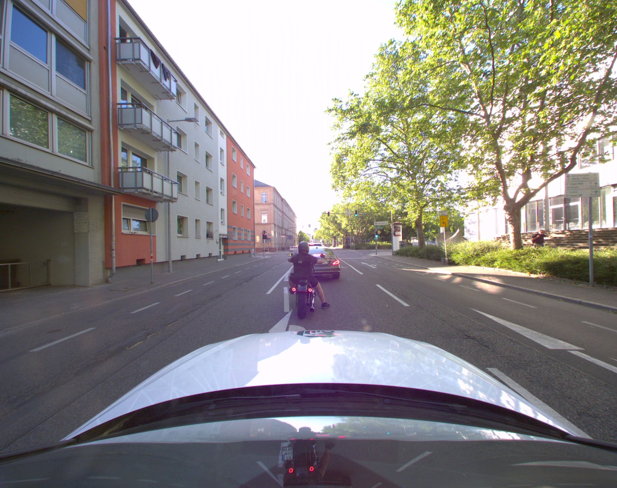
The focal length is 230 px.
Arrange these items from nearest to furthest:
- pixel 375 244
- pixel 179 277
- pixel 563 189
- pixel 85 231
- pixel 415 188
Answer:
pixel 563 189, pixel 85 231, pixel 179 277, pixel 415 188, pixel 375 244

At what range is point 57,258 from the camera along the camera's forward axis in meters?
9.07

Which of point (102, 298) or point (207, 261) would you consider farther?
point (207, 261)

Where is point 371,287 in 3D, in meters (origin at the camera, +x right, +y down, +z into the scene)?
(2.02, 1.52, 7.91)

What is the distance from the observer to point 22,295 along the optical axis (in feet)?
23.7

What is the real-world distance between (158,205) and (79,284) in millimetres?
5183

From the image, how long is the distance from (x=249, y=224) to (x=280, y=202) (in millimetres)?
29377

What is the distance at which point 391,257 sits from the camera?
2332 cm

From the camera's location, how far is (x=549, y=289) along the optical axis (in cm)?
712

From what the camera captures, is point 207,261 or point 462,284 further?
point 207,261

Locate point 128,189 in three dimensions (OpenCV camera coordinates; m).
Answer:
(-7.99, -2.27, 10.01)

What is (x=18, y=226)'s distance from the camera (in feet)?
29.8

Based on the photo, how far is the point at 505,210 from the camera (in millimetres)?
11041

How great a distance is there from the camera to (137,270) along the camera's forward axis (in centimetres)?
1121

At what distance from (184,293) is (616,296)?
1234 cm

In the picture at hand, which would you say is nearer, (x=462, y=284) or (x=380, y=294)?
(x=380, y=294)

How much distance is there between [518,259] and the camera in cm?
1021

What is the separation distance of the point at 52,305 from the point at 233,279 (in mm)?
5700

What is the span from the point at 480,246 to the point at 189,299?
14780mm

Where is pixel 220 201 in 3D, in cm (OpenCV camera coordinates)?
(-833, -360, 2075)

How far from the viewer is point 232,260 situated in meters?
23.2

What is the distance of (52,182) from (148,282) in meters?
4.57

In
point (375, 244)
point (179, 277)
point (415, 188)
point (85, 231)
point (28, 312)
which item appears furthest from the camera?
point (375, 244)
